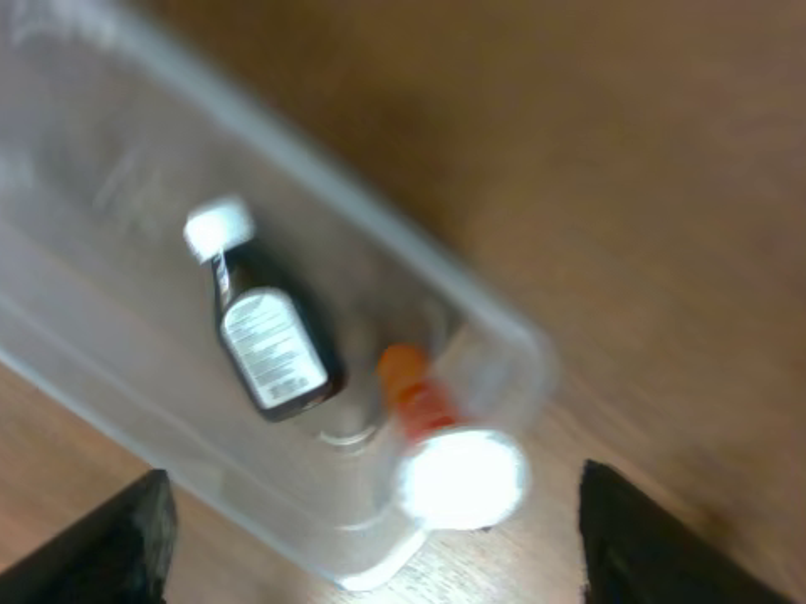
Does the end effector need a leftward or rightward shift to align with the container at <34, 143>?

Left for the container at <34, 143>.

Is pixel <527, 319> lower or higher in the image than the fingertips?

In the image, pixel <527, 319> appears higher than the fingertips.

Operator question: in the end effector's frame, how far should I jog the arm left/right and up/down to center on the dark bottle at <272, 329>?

The gripper should go 4.2cm left and 5.3cm down.

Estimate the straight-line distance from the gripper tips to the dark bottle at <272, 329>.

17.8cm.

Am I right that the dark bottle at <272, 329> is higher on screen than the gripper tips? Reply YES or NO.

YES.

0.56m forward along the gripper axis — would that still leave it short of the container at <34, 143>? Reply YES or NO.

NO

